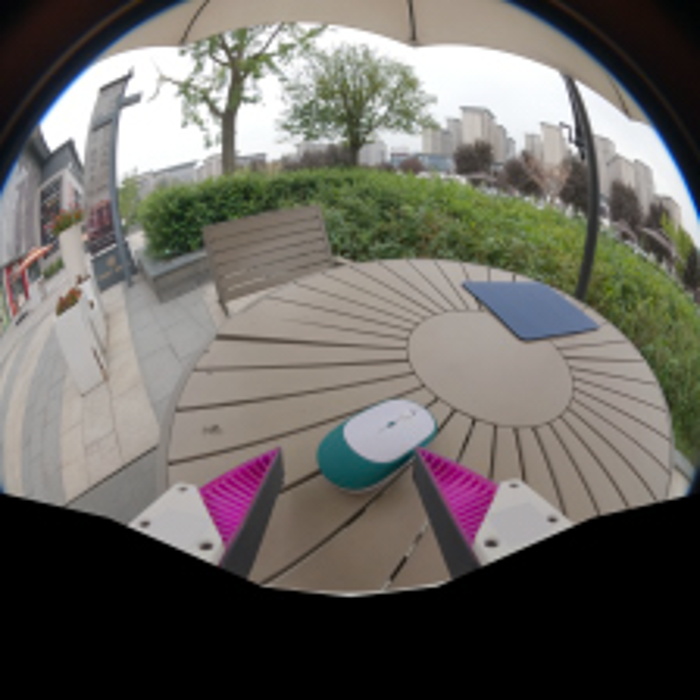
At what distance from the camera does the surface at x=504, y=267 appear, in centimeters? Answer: 146.5 cm
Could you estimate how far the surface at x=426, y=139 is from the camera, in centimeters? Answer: 482.3 cm
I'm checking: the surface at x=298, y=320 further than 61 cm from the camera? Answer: no
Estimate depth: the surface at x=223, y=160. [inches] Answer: 131.0 in
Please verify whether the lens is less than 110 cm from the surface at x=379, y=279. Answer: yes
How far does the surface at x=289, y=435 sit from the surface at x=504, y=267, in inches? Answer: 67.3 in
